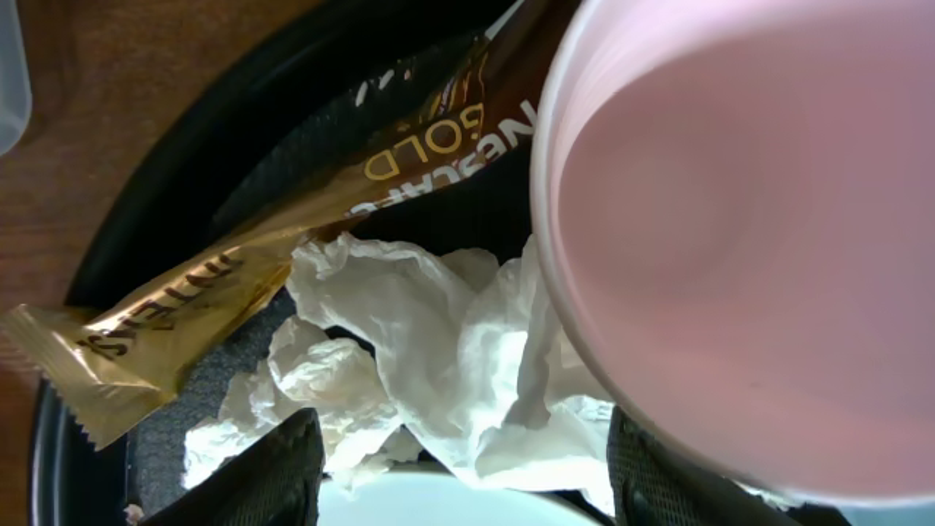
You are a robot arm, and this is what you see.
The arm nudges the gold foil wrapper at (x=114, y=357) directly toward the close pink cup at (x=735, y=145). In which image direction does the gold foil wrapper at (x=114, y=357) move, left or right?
Right.
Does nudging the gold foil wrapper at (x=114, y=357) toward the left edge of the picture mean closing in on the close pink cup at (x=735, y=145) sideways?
No.
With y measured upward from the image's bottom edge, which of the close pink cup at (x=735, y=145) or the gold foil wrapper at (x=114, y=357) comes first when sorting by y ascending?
The gold foil wrapper.
